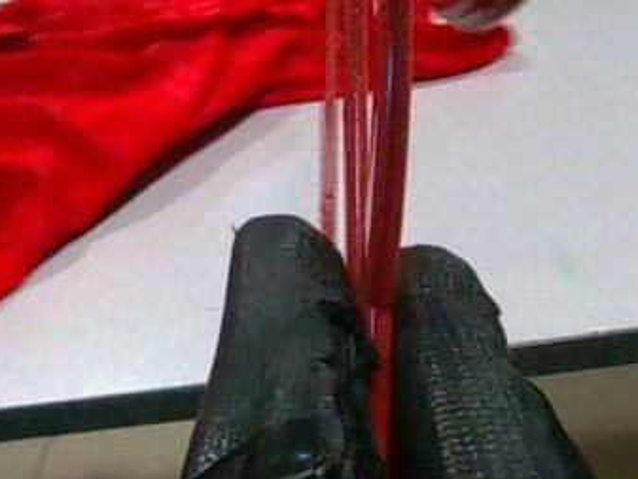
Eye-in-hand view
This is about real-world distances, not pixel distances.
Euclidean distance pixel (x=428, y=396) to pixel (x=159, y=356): 0.218 m.
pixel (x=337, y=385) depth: 0.063 m.
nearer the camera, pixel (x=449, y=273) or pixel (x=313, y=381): Pixel (x=313, y=381).
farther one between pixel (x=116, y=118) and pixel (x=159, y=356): Pixel (x=116, y=118).
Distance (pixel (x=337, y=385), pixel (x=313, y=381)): 0.002 m.
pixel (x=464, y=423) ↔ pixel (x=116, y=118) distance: 0.339 m.
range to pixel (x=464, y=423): 0.063 m.
